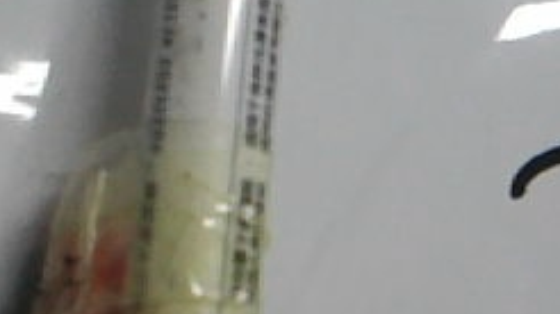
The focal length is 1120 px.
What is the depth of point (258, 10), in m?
0.12
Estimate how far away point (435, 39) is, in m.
0.16
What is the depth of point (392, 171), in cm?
15.7
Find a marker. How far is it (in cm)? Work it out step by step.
Pixel: (196, 274)
Endpoints: (132, 228), (265, 242)
Size in the image = sqrt((265 - 132)**2 + (242 - 228)**2) = 134 px
True size ~ 1.4 cm
Depth = focal length * true size / size in the image = 1120 * 1.4 / 134 = 11.7 cm
